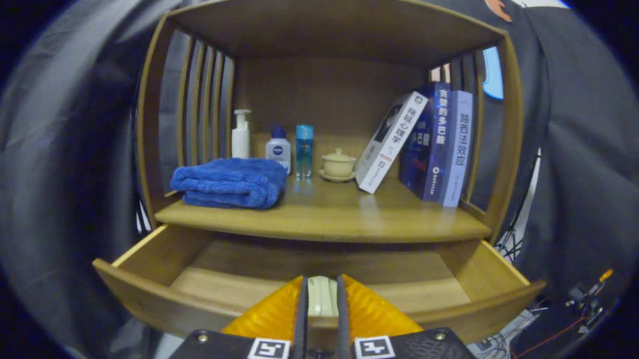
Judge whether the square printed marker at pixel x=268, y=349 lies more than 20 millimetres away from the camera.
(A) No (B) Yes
(B) Yes
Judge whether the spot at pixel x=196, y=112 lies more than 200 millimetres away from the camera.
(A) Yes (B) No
(A) Yes
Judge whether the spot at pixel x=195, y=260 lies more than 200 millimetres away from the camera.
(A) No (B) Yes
(B) Yes
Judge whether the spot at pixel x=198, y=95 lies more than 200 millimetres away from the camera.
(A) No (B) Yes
(B) Yes
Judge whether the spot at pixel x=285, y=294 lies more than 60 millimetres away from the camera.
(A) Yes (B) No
(A) Yes
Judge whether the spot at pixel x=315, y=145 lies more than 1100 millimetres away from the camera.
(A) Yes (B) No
(B) No
